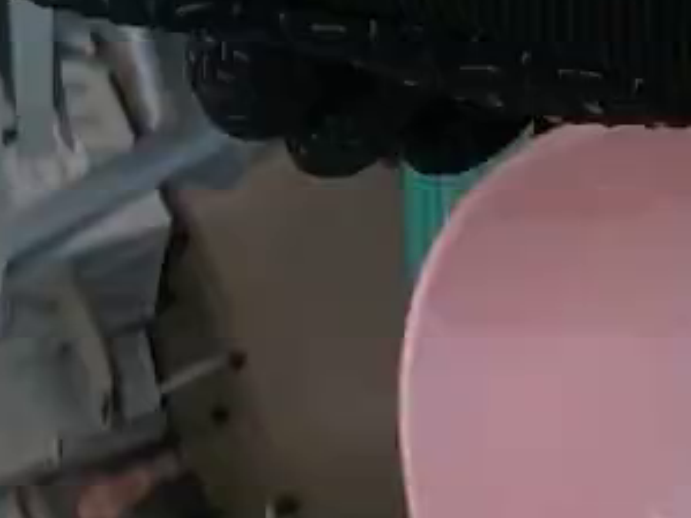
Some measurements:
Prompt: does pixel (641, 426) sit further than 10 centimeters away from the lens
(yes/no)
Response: Yes.

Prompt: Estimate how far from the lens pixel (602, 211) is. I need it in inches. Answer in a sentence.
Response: From the lens, pixel (602, 211) is about 6.5 inches away.

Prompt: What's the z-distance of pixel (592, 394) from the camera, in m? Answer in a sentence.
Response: Along the camera's viewing axis, pixel (592, 394) is 0.204 meters out.

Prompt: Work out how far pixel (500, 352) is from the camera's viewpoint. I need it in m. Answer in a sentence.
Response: The distance from the camera to pixel (500, 352) is 0.202 meters.

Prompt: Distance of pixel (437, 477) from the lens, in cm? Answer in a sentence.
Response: Measured from the camera, pixel (437, 477) is 21.7 centimeters away.

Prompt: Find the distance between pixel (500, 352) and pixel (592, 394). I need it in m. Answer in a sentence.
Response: The distance from pixel (500, 352) to pixel (592, 394) is 0.023 meters.

